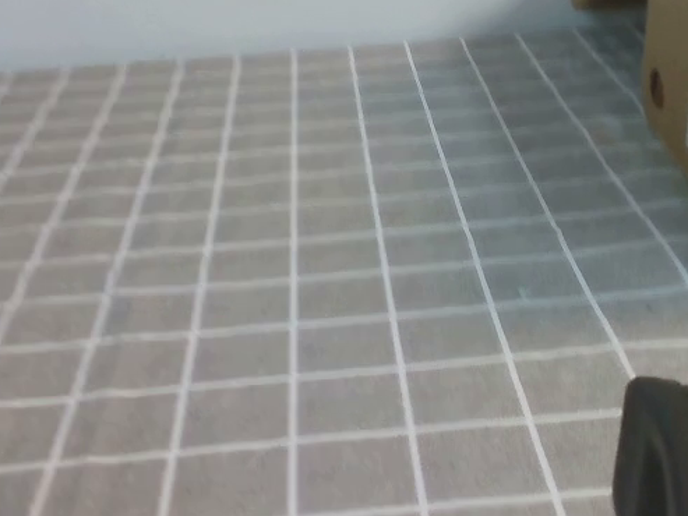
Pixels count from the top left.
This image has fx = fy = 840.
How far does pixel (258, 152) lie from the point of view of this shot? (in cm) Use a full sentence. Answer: From where the picture was taken, pixel (258, 152) is about 57.7 cm away.
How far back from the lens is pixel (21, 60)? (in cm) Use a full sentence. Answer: Pixel (21, 60) appears at a camera distance of 73.3 cm.
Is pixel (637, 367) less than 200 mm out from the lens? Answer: no
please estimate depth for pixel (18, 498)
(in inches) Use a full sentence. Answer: Looking through the camera, pixel (18, 498) is about 13.0 in away.
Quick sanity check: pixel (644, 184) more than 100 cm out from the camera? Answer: no
